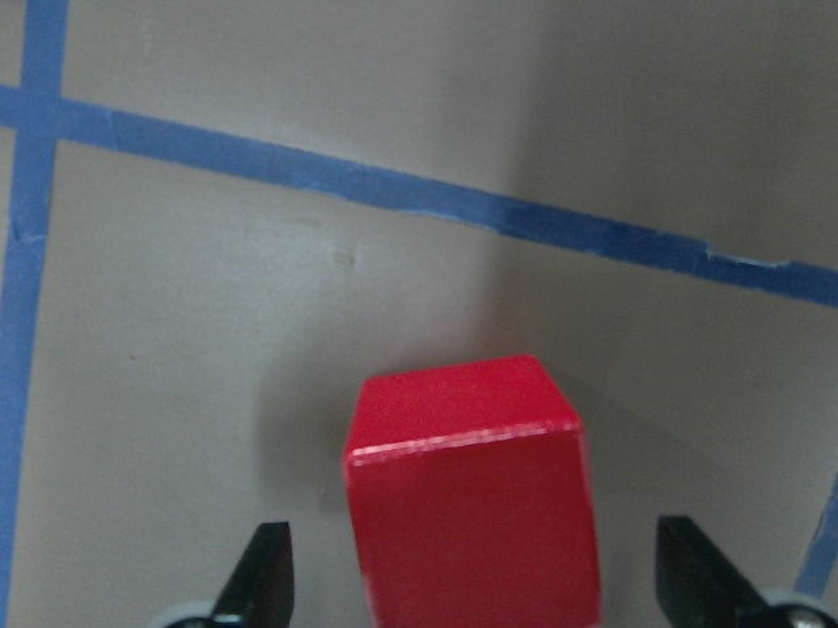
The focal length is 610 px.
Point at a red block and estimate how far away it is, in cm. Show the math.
Location: (466, 467)
Endpoints: (352, 515), (588, 488)
Apparent span = sqrt((588 - 352)^2 + (515 - 488)^2) = 238 px
Real span ≈ 4.8 cm
Depth = focal length * real span / apparent span = 610 * 4.8 / 238 = 12.3 cm
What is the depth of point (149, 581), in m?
0.18
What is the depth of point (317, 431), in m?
0.17
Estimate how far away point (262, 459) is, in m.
0.17
